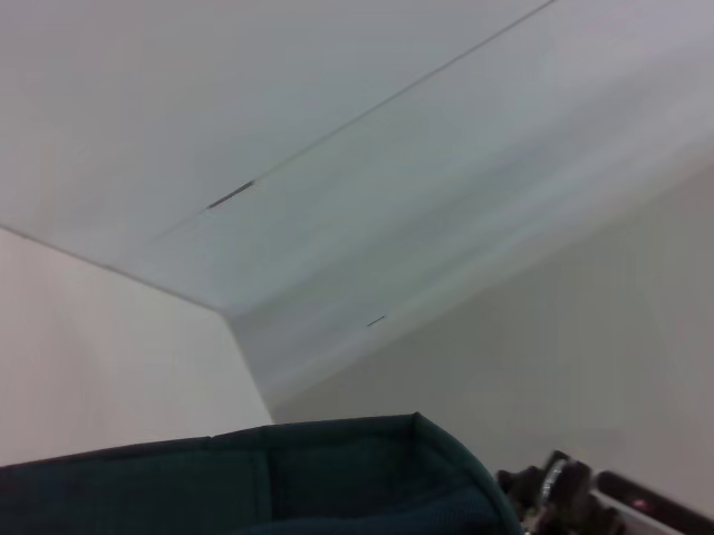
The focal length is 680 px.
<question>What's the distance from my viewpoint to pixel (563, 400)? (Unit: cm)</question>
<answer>approx. 153.1 cm</answer>
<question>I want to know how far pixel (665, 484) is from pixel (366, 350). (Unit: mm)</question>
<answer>approx. 710 mm</answer>
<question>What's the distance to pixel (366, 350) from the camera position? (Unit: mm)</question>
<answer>approx. 1504 mm</answer>
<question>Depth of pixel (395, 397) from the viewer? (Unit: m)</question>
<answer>approx. 1.569 m</answer>
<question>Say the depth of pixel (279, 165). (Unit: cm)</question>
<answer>approx. 54.8 cm</answer>
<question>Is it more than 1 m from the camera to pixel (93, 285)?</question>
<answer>nope</answer>
